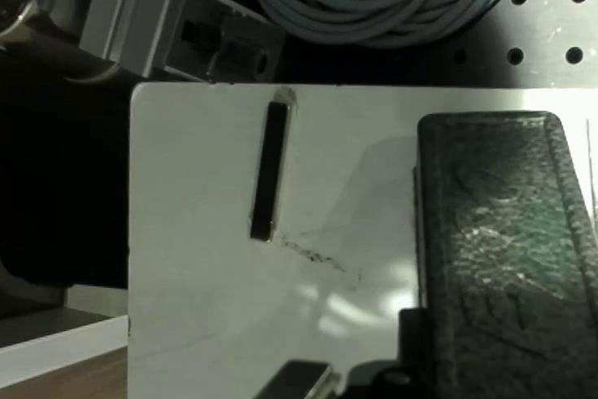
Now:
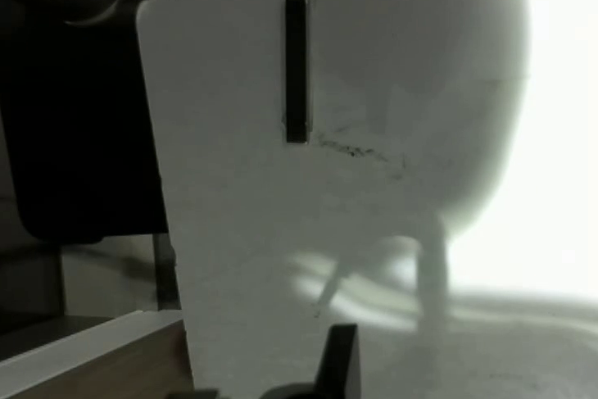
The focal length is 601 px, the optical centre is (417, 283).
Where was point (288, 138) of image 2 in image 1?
[252, 234]
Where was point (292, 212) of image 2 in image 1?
[247, 303]
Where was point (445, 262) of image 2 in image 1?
hidden
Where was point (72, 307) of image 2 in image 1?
[71, 300]
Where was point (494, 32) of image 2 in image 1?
hidden
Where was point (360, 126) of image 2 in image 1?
[323, 233]
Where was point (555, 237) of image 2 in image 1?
hidden
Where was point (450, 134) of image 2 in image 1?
[409, 256]
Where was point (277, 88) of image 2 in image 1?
[249, 182]
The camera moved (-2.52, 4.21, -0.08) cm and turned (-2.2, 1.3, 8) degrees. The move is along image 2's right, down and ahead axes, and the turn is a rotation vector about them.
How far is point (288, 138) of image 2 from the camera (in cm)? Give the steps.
Same point in image 1: (252, 234)
Lens distortion: small
Without the rotation = (252, 234) rotated by (2.2, -1.3, -8) degrees = (230, 235)
Shift in y = 235 - 138 = 97 px
Pixels from centre = 235 - 283 = -48 px
Depth = (focal length · move down - pixels from centre · move ahead) / shift = (601 · 4.21 - (-48) · (-0.08)) / 97 = (2530.21 - 3.84) / 97 = 2526.37 / 97 = 26.0 cm
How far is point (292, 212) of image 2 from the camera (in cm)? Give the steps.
Same point in image 1: (247, 303)
Lens distortion: small
Without the rotation = (247, 303) rotated by (2.2, -1.3, -8) degrees = (235, 305)
Shift in y = 305 - 212 = 93 px
Pixels from centre = 305 - 283 = 22 px
Depth = (focal length · move down - pixels from centre · move ahead) / shift = (601 · 4.21 - 22 · (-0.08)) / 93 = (2530.21 - (-1.76)) / 93 = 2531.97 / 93 = 27.2 cm
